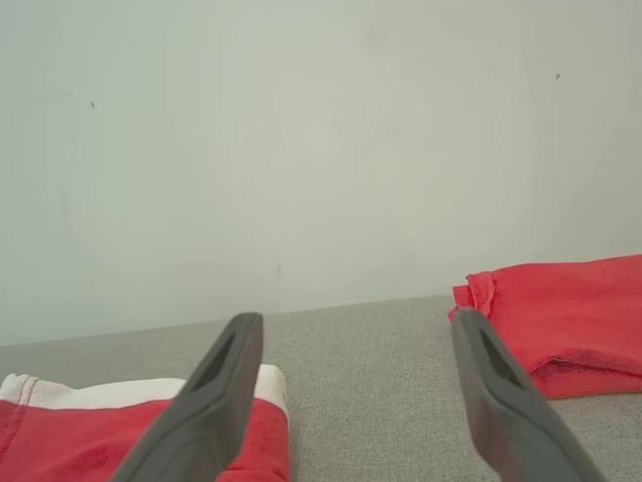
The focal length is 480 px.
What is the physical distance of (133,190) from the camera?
683 mm

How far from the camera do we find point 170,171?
2.202 feet

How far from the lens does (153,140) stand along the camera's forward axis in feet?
2.177

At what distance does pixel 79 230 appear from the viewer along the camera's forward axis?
27.89 inches

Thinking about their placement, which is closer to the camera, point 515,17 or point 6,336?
point 515,17

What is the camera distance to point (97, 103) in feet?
2.172

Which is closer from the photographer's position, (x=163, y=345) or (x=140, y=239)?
(x=163, y=345)

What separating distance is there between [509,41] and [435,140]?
13.9 centimetres

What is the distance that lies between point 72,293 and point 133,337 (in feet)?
0.924

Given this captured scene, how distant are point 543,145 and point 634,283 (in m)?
0.294

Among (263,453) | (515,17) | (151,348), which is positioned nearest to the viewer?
(263,453)

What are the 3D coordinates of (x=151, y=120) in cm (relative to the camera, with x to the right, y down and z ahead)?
(-21.2, -14.9, 65.8)

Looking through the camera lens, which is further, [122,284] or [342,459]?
[122,284]

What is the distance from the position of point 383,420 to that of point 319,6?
0.493 m

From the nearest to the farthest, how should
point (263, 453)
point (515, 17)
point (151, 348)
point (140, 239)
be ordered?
1. point (263, 453)
2. point (151, 348)
3. point (515, 17)
4. point (140, 239)

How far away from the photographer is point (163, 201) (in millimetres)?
683

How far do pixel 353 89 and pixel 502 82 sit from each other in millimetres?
182

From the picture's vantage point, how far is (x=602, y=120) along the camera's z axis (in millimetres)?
586

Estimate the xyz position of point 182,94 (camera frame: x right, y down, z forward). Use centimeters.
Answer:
(-16.9, -17.8, 64.6)

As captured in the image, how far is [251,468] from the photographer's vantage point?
229 mm

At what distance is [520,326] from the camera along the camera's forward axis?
33.0cm

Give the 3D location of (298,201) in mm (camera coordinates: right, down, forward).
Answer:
(-28, -51, 659)

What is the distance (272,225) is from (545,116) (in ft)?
1.239
